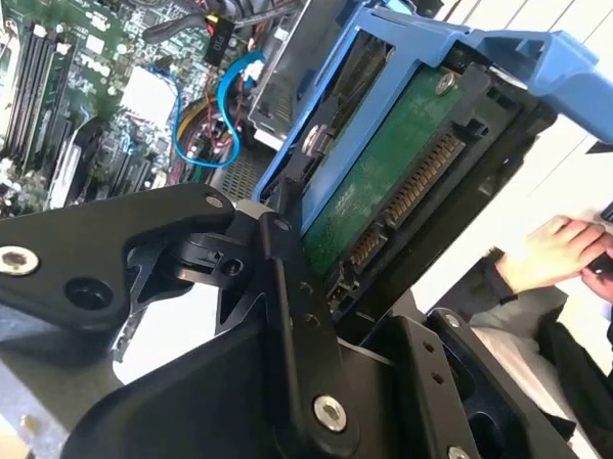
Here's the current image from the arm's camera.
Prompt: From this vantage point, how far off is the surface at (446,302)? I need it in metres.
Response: It's roughly 0.670 metres from the lens.

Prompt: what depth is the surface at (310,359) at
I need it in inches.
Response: It's 2.9 inches away.

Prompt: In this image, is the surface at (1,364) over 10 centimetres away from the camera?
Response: No.

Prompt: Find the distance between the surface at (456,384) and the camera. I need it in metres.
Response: The surface at (456,384) sits about 0.108 metres away.

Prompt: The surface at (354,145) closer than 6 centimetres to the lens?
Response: No.

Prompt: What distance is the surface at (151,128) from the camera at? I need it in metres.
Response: Depth: 0.411 metres.

